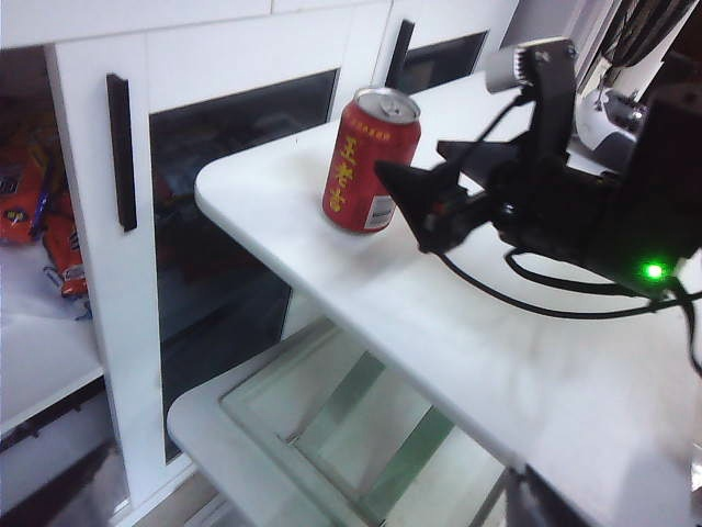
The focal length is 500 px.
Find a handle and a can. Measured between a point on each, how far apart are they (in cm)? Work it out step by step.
Handle: at (117, 87), depth ≈ 37.6 cm
Can: at (378, 126), depth ≈ 36.7 cm
Difference in the image plane ≈ 19.8 cm
Depth difference = 37.6 - 36.7 = 0.9 cm
Straight-line distance = √(difference in the image plane² + depth difference²) = √(19.8² + 0.9²) = 19.8 cm
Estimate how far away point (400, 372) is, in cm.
35.4
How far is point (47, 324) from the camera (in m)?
0.623
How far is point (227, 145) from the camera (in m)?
0.525
